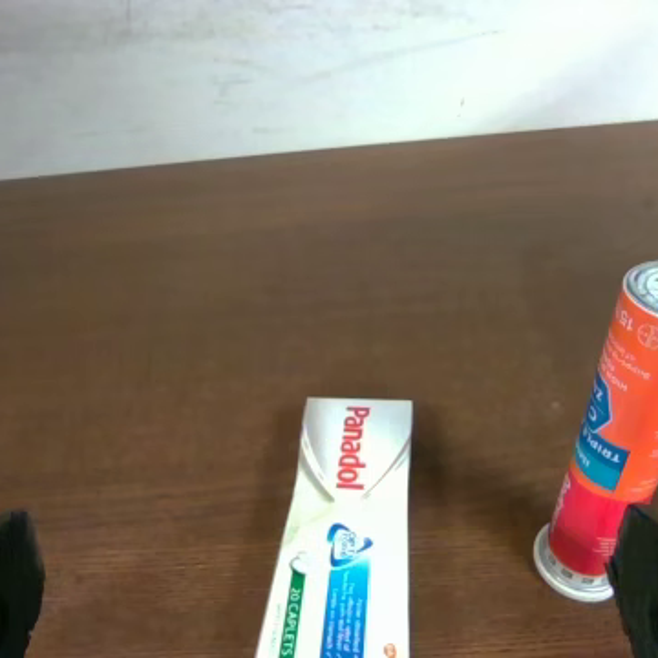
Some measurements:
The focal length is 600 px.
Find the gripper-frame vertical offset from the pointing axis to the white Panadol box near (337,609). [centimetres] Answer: Go 10.4 centimetres down.
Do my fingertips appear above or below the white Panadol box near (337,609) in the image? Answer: The fingertips appear above the white Panadol box near (337,609) in the image.
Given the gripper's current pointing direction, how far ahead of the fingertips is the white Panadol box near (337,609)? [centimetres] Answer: Close to 7.0 centimetres.
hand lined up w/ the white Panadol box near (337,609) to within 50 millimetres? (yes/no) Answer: No
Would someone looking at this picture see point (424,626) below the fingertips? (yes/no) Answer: Yes.
